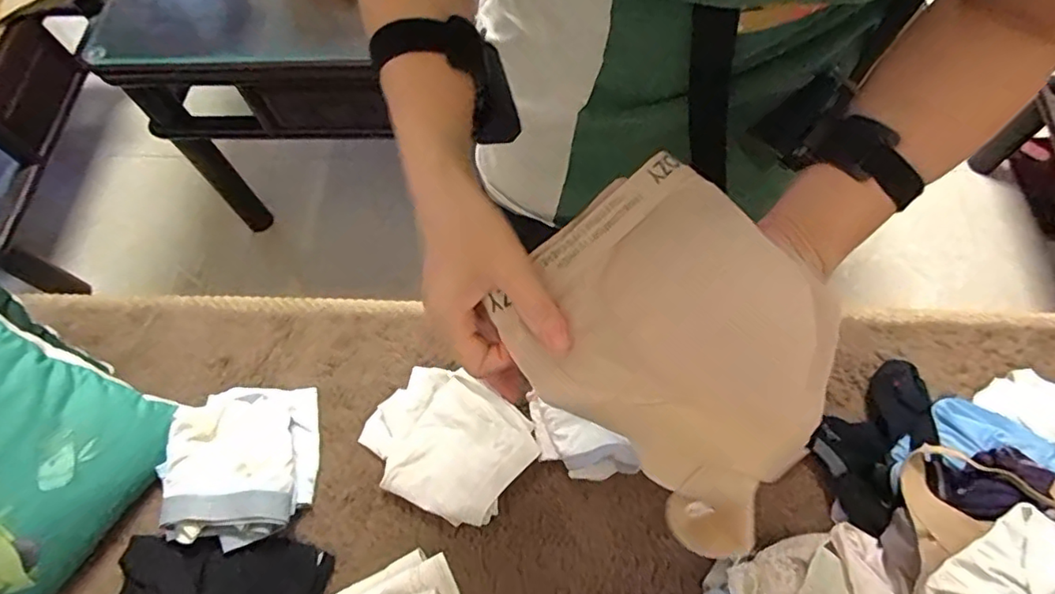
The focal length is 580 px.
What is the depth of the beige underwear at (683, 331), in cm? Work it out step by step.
Opposite edges: (573, 219), (803, 459)
Actual size ≈ 20.0 cm
Size in the image = √((803 − 573)² + (459 − 219)²) = 332 px
Depth = focal length × actual size ÷ size in the image = 580 × 20.0 ÷ 332 = 34.9 cm
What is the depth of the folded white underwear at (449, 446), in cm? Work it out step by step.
Opposite edges: (367, 419), (498, 513)
Actual size ≈ 19.5 cm
Size in the image = √((498 − 367)² + (513 − 419)²) = 161 px
Depth = focal length × actual size ÷ size in the image = 580 × 19.5 ÷ 161 = 70.2 cm
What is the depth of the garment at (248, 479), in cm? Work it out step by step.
Opposite edges: (230, 388), (229, 552)
Actual size ≈ 19.5 cm
Size in the image = √((230 − 229)² + (552 − 388)²) = 164 px
Depth = focal length × actual size ÷ size in the image = 580 × 19.5 ÷ 164 = 69.0 cm
